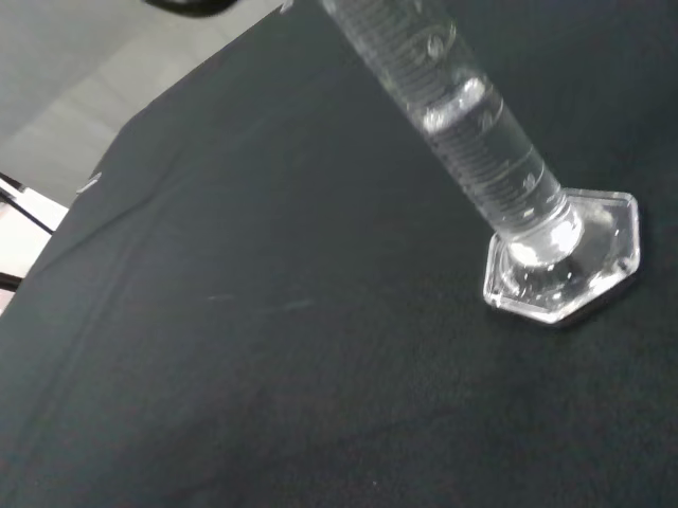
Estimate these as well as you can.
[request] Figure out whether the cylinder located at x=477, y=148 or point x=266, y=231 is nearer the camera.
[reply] the cylinder located at x=477, y=148
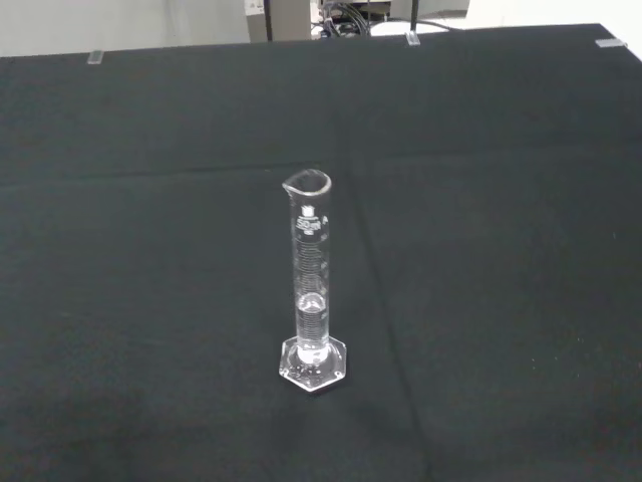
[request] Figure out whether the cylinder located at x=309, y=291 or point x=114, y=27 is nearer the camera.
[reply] the cylinder located at x=309, y=291
